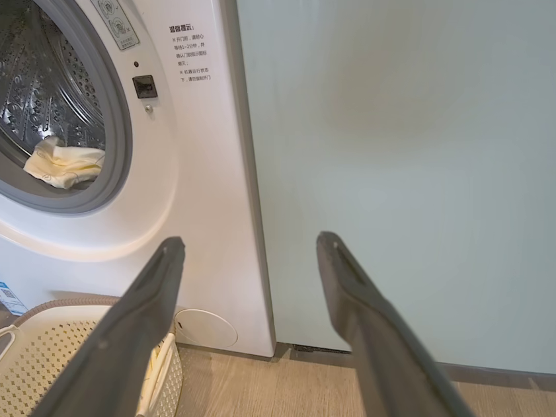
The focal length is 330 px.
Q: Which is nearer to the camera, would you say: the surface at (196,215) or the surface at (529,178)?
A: The surface at (529,178)
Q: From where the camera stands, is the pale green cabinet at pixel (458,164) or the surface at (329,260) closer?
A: The surface at (329,260)
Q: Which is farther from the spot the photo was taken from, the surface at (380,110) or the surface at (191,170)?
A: The surface at (191,170)
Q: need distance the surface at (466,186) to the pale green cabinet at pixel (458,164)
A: 0.025 m
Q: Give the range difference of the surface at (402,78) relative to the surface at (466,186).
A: -0.048 m
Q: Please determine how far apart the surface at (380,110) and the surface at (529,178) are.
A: 0.148 m
